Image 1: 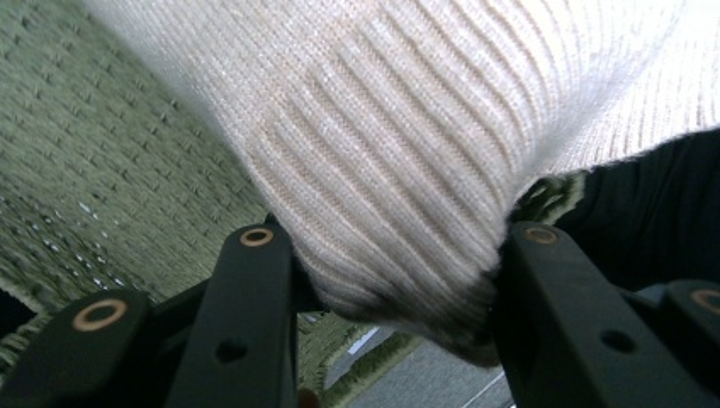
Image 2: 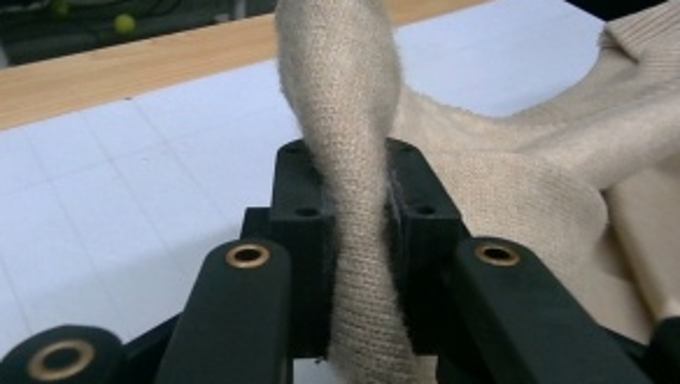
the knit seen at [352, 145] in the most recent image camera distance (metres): 0.099
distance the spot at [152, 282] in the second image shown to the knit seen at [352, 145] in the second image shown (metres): 0.141
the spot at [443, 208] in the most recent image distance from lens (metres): 0.088
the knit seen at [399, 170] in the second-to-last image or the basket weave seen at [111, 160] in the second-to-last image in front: knit
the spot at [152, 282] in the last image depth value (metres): 0.205
